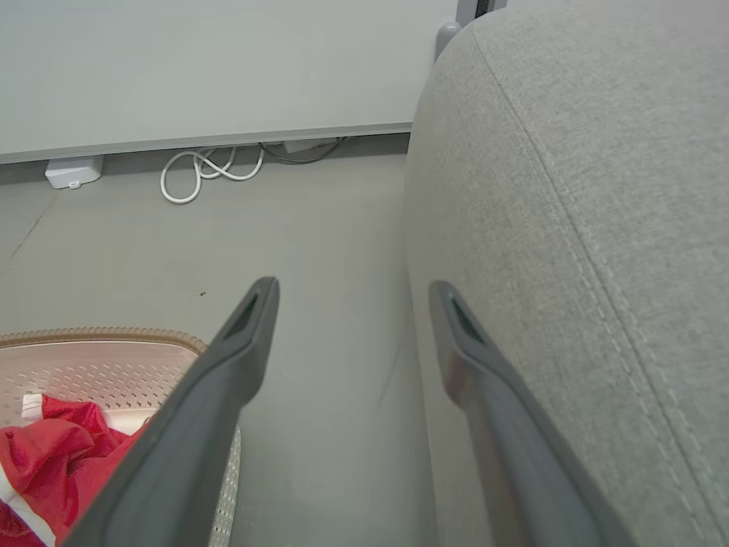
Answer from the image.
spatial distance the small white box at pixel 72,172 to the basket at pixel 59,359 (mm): 521
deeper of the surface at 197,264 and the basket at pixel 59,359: surface at 197,264
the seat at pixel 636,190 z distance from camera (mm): 151
